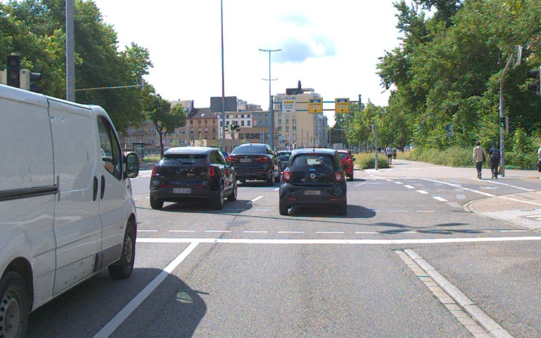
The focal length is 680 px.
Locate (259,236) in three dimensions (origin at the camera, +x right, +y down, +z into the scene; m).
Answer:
(-0.20, 1.16, 12.43)

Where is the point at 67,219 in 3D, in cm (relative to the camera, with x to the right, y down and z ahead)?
(-173, 41, 595)

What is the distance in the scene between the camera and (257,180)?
28.3m

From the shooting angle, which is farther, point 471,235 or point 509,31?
point 509,31

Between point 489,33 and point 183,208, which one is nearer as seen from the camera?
point 183,208

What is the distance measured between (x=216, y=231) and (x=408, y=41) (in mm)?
65984

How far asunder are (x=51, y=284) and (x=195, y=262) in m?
3.86

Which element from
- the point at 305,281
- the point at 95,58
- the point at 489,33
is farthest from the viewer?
the point at 95,58

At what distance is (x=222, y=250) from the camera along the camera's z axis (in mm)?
10577

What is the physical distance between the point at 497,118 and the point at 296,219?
111 ft

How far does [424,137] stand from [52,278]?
209ft

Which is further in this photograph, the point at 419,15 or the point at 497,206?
the point at 419,15

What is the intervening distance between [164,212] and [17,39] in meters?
30.0

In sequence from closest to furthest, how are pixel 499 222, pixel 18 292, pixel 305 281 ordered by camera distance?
pixel 18 292 < pixel 305 281 < pixel 499 222

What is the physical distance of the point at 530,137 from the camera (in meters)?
44.2

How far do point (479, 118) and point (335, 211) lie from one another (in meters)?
34.0

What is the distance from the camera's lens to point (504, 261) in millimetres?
9186

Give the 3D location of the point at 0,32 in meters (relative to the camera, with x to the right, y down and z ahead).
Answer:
(-15.25, -7.39, 39.45)

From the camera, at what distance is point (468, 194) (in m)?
22.7

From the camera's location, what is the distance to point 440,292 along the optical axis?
24.7ft

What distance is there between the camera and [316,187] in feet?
52.4

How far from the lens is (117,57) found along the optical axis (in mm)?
80145

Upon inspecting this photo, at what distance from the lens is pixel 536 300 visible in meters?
6.87
